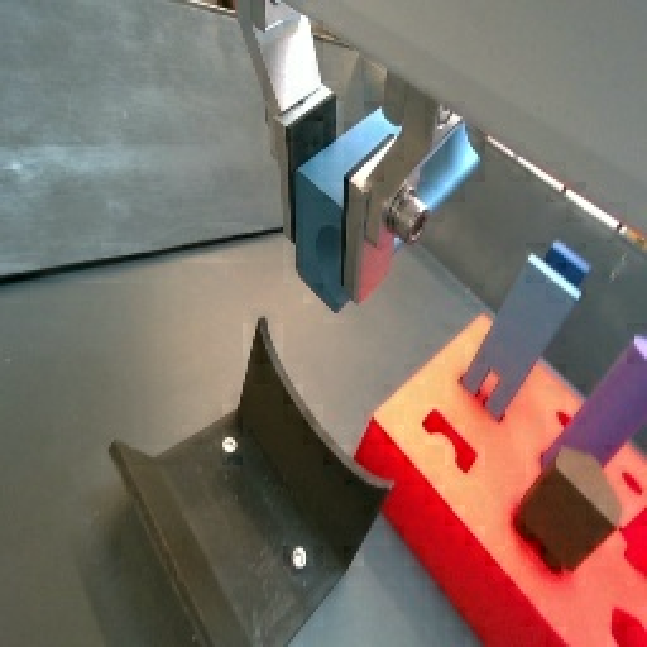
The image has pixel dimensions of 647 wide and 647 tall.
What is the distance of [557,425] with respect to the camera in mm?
362

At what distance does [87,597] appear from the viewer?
8.14 inches

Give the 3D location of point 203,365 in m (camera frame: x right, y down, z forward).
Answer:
(-0.095, 0.026, 0.332)

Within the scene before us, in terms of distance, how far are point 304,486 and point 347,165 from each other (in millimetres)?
185

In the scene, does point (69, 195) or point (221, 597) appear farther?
point (69, 195)

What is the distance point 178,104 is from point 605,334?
55.6cm

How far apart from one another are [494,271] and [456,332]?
120 millimetres

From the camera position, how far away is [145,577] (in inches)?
8.74

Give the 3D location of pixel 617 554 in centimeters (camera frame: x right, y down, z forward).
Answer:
(22.1, 12.7, 28.6)

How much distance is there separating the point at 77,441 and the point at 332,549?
0.579ft

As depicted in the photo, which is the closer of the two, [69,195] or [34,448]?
[34,448]

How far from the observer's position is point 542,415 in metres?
0.364

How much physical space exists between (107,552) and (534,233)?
1.840 ft

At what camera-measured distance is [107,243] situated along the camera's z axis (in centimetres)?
36.2

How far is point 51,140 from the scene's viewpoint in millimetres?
338

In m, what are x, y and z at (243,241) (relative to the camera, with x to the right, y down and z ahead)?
(-0.086, -0.073, 0.469)

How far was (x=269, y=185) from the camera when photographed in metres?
0.501

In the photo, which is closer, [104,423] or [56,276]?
[104,423]

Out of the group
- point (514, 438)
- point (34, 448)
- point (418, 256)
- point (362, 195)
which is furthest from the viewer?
point (418, 256)

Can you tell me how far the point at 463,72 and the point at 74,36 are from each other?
0.416 meters

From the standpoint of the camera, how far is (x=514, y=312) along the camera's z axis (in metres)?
0.310

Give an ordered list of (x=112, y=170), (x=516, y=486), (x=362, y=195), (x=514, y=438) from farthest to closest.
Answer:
(x=112, y=170) → (x=514, y=438) → (x=516, y=486) → (x=362, y=195)

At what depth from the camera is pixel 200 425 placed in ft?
0.970
